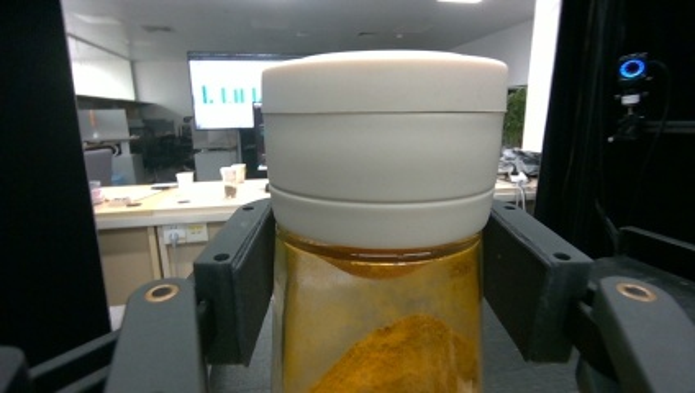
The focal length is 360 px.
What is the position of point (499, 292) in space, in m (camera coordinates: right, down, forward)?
(0.038, 0.024, 0.088)

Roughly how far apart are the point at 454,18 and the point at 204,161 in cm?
285.2

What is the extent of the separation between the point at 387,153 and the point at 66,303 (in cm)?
137.2

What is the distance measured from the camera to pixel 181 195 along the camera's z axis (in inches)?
60.04

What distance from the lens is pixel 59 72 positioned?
104.1cm

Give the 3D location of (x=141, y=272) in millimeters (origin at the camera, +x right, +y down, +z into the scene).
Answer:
(-774, 284, 1331)

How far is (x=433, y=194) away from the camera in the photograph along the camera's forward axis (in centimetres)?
7.1

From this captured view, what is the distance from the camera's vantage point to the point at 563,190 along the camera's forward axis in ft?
3.962

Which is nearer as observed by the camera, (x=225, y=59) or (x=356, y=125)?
(x=356, y=125)

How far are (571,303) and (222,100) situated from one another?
3.790 meters

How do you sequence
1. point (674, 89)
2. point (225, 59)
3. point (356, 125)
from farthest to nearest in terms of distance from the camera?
point (225, 59), point (674, 89), point (356, 125)

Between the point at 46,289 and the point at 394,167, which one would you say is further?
the point at 46,289

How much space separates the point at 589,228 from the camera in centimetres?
117.8

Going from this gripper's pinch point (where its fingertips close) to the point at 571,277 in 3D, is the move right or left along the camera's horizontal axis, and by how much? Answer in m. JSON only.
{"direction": "right", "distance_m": 0.035}

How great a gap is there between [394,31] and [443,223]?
412.4cm

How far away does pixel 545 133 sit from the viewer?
3.845ft

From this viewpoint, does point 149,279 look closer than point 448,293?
No

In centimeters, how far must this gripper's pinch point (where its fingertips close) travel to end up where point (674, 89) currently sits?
123.8

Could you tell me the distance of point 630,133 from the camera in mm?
1003

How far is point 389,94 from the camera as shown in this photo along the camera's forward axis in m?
0.064

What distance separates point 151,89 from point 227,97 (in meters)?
1.183

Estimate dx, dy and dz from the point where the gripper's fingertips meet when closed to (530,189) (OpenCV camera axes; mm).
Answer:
(769, -42, 1397)

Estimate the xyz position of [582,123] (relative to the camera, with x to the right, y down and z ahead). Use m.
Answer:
(0.734, -0.230, 1.102)

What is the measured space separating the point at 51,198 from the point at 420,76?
1.293 metres

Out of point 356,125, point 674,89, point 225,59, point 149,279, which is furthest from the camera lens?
point 225,59

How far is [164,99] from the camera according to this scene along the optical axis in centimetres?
404.9

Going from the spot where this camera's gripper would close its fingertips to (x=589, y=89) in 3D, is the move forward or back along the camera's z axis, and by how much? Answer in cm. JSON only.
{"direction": "forward", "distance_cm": 95.5}
